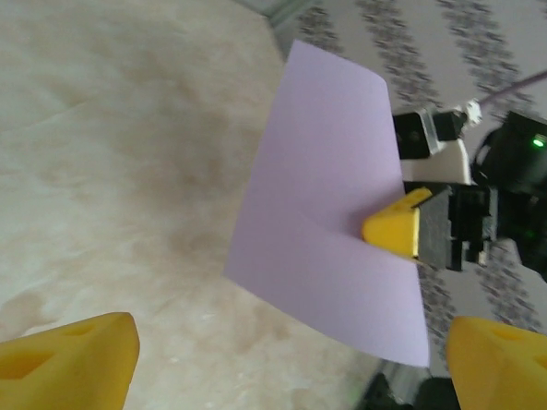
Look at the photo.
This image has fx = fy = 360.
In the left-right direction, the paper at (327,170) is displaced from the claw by 1.0 inches right.
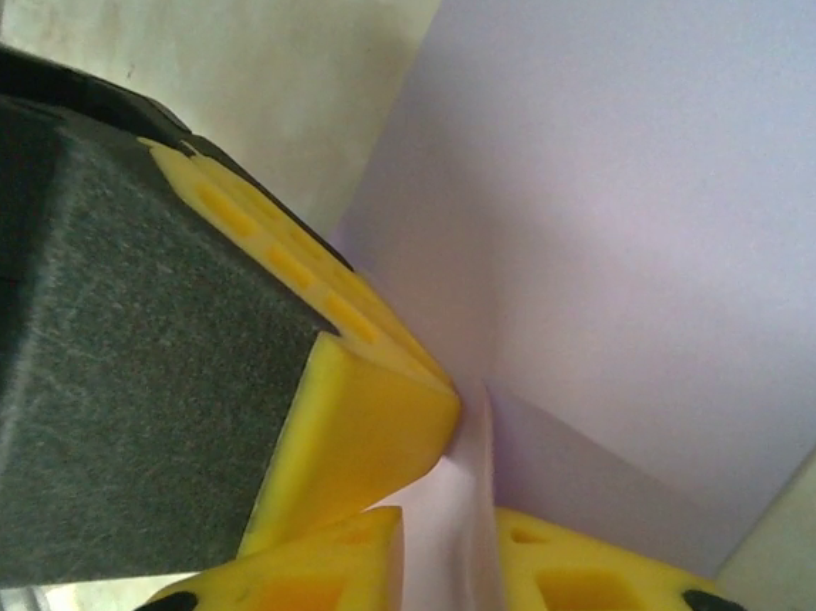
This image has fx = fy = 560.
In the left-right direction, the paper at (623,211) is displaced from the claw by 1.1 inches right.
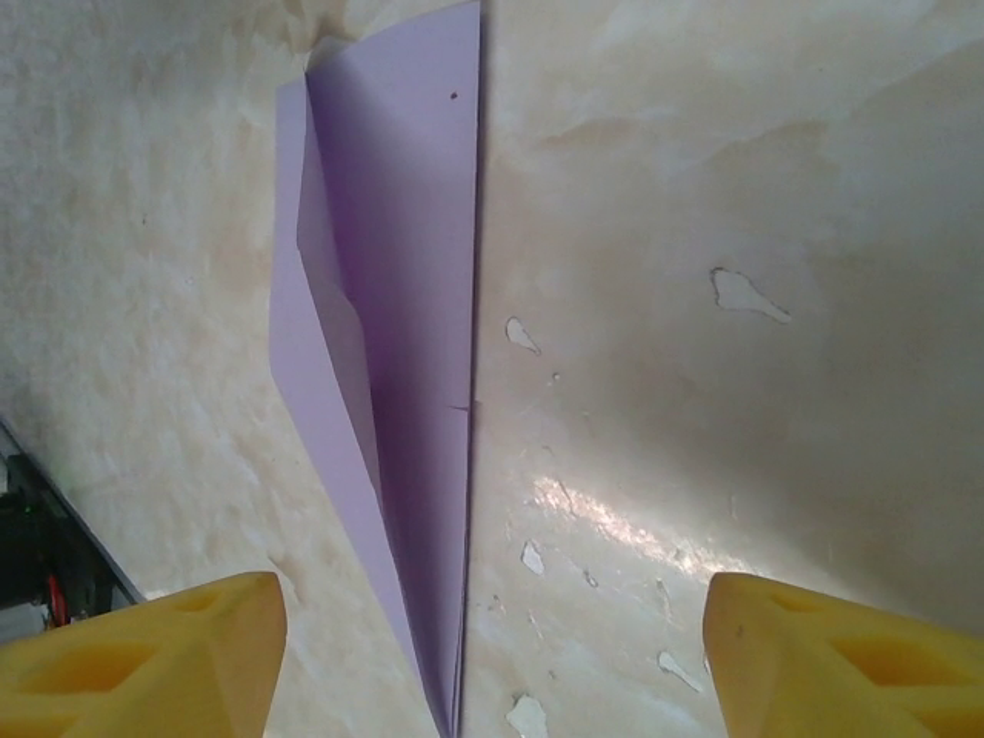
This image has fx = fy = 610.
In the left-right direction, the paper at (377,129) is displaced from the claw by 1.3 inches left.
